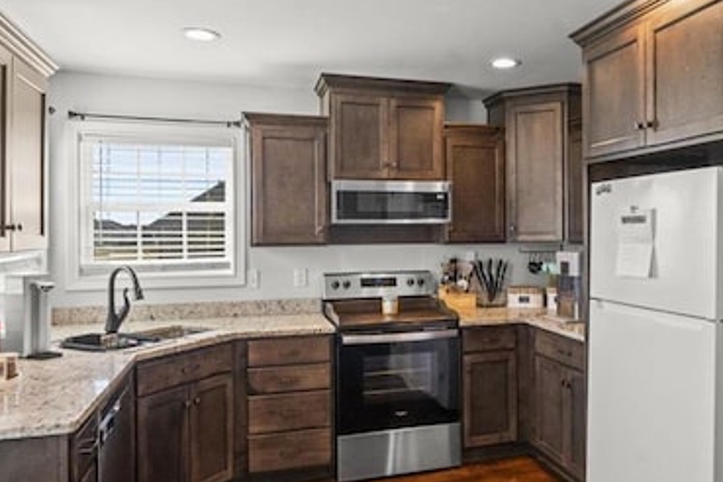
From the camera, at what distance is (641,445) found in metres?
2.30

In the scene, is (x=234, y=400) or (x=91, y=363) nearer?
(x=91, y=363)

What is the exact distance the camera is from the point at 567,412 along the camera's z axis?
3.28m

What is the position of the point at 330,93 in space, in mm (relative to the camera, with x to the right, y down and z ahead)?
(-180, -925, 3795)

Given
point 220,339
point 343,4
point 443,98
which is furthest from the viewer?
point 443,98

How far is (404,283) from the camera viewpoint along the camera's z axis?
4.21 metres

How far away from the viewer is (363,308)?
415 cm

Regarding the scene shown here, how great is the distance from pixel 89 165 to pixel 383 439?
2456 mm

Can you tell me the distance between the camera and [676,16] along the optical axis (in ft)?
7.04

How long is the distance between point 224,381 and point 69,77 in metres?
2.12

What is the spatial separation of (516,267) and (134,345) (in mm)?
2641

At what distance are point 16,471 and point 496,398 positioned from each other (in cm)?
263

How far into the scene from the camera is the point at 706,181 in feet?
6.37

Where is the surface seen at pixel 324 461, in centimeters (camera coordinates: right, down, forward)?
(-19, 126, 361)

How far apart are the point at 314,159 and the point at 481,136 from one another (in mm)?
1166

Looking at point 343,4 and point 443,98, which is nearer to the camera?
point 343,4

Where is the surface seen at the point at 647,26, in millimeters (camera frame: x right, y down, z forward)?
(1165, -873, 2310)

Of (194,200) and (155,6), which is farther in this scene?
(194,200)

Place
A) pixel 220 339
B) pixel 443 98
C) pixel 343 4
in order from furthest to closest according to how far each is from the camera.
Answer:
pixel 443 98
pixel 220 339
pixel 343 4

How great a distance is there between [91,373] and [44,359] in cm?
45

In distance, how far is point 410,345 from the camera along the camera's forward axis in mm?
3671

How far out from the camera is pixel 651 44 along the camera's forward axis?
229 cm

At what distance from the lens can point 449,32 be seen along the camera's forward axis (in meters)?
2.95
